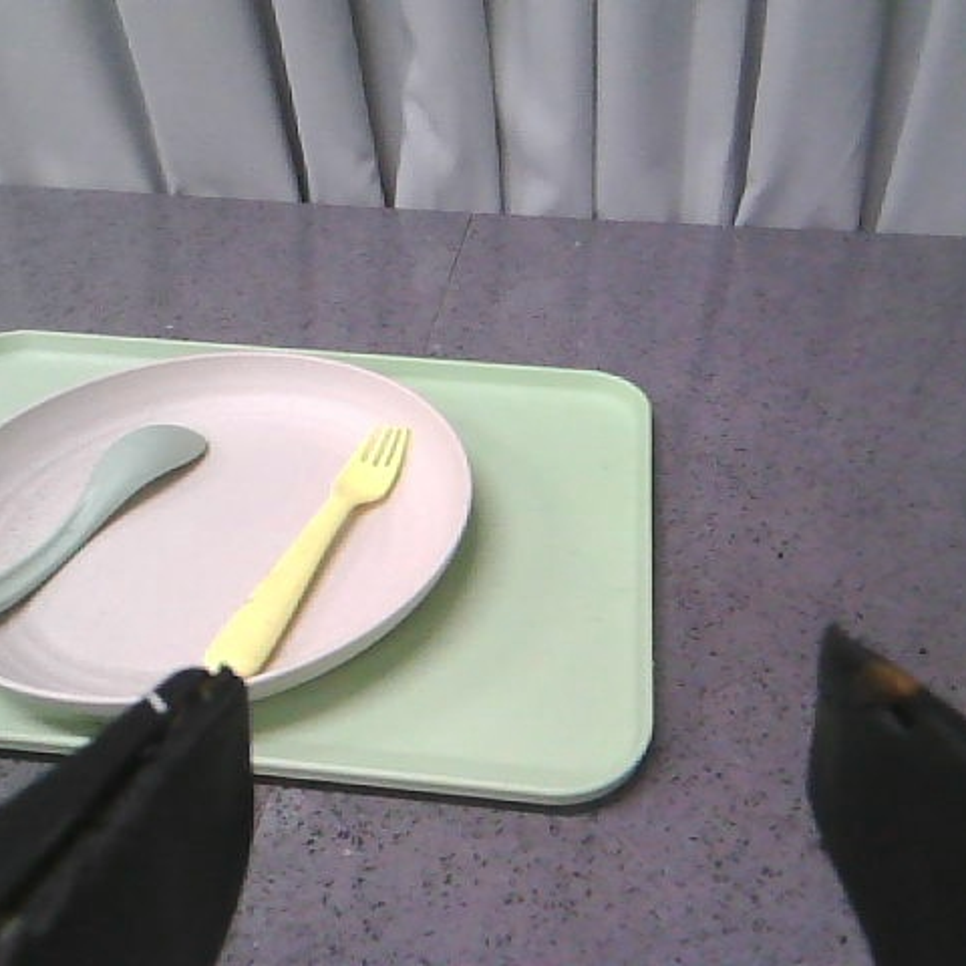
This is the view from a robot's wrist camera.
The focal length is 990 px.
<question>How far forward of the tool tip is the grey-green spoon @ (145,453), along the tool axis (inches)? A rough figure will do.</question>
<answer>13in</answer>
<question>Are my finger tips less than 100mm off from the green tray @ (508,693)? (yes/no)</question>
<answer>no</answer>
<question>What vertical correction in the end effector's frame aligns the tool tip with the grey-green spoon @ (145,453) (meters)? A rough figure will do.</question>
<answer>0.09m down</answer>
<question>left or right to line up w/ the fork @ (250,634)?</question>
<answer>left</answer>
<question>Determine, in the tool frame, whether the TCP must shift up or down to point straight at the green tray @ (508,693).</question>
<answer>down</answer>
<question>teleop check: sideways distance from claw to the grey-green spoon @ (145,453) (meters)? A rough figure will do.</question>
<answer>0.17m left</answer>
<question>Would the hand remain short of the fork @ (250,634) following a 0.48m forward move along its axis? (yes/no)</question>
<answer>no</answer>
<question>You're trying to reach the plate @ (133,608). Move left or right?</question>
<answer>left</answer>
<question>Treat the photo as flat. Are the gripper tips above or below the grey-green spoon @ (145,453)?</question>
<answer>below</answer>
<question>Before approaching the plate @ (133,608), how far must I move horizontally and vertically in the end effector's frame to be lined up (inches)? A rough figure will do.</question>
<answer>6in left, then 5in down</answer>
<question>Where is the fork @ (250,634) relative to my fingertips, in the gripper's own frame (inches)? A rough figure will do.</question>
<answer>4in left, then 5in down, then 9in forward</answer>
